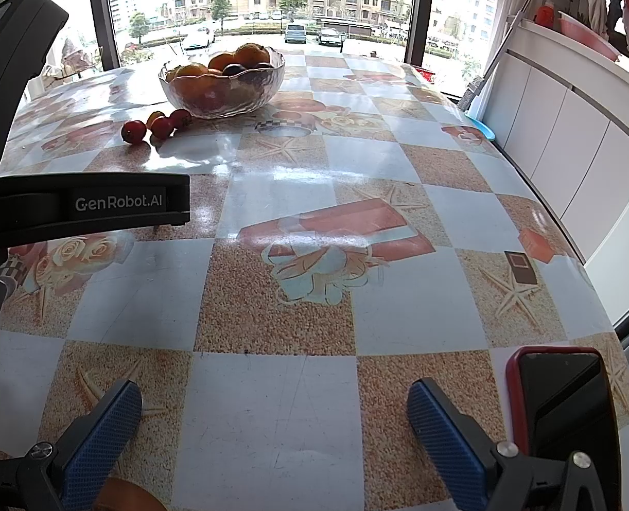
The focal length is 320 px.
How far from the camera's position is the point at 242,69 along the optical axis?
0.869 ft

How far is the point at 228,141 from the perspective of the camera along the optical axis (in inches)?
9.26

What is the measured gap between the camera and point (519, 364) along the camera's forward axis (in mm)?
115

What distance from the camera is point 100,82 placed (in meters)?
0.42

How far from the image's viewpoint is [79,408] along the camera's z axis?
9.0 cm

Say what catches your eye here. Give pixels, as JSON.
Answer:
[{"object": "red case", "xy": [564, 405]}]

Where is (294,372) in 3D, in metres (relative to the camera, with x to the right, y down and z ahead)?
(-0.007, 0.045, 0.116)

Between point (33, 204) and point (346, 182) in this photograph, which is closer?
point (33, 204)

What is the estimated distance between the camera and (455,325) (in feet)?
0.45

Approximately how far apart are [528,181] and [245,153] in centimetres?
157.8

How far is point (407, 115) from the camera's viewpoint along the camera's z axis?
0.31 metres

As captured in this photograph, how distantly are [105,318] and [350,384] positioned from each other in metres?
0.11

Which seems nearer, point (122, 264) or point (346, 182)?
point (122, 264)

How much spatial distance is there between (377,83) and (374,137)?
0.18 m

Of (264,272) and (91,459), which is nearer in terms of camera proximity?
(91,459)

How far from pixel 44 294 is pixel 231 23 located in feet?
12.34

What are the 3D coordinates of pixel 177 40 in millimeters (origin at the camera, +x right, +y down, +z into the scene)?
(-1317, -2326, 2546)

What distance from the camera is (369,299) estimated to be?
14.3cm
